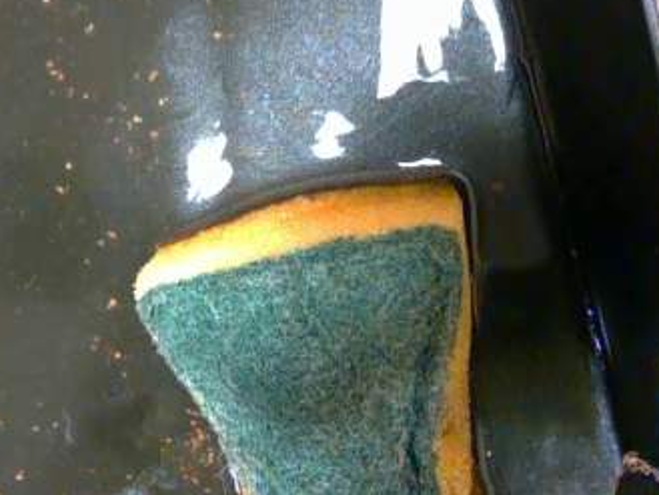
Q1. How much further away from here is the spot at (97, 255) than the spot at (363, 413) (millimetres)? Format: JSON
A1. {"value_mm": 32}

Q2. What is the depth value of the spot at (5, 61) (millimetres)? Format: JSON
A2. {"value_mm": 125}

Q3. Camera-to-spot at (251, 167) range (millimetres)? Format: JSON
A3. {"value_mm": 123}

